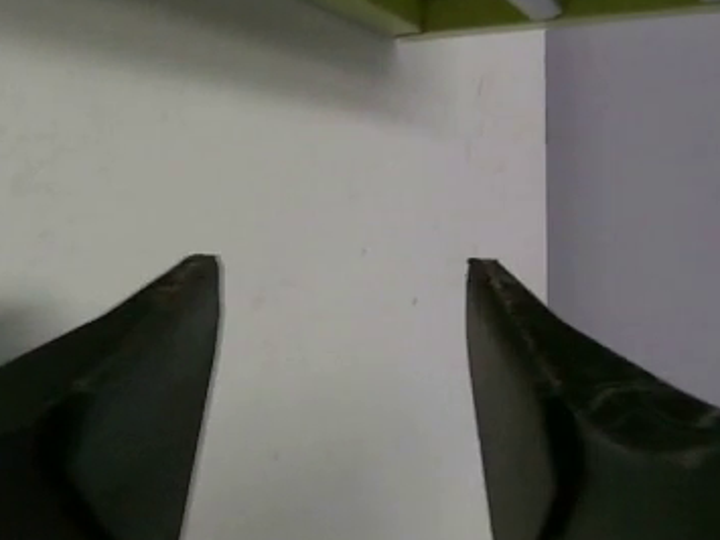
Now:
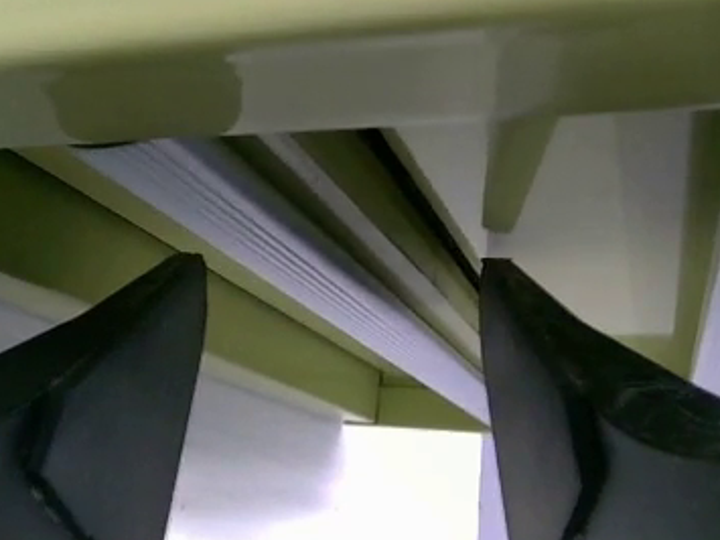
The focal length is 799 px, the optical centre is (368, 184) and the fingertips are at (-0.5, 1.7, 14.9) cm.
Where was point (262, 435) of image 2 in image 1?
[315, 41]
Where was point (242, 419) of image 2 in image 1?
[290, 23]
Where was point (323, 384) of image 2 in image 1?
out of view
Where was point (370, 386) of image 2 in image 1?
out of view
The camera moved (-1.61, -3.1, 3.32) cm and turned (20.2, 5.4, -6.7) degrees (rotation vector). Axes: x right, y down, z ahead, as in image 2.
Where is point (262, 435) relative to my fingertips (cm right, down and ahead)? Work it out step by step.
Match in image 1: (315, 41)
Lens distortion: small
Without the rotation = (315, 41) rotated by (-20.2, -5.4, 6.7) degrees = (239, 315)
Shift in y = 315 - 435 = -120 px
Pixels from centre = 315 - 184 = 131 px
Depth = (focal length · move down - pixels from centre · move ahead) / shift = (799 · (-3.1) - 131 · 3.32) / (-120) = (-2476.9 - 434.92) / (-120) = -2911.82 / (-120) = 24.3 cm
Right of the camera = (x - centre x) · depth / focal length = (262 - 368) · 24.3 / 799 = -3.2 cm
Down from the camera = (y - centre y) · depth / focal length = (435 - 184) · 24.3 / 799 = 7.6 cm
Offset = (right, down, depth) - fingertips = (-3.2, 7.6, 24.3) - (-0.5, 1.7, 14.9) = (-2.7, 5.9, 9.4) cm
Would closing now pinch that exact spot? no
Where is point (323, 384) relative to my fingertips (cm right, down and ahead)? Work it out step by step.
Match in image 1: out of view, so can't triangulate
Depth by eye ≈ 25.8 cm
Right of the camera = (x - centre x) · depth / focal length = (323 - 368) · 25.8 / 799 = -1.5 cm
Down from the camera = (y - centre y) · depth / focal length = (384 - 184) · 25.8 / 799 = 6.5 cm
Offset = (right, down, depth) - fingertips = (-1.5, 6.5, 25.8) - (-0.5, 1.7, 14.9) = (-1.0, 4.8, 10.9) cm
Would closing now pinch that exact spot? no
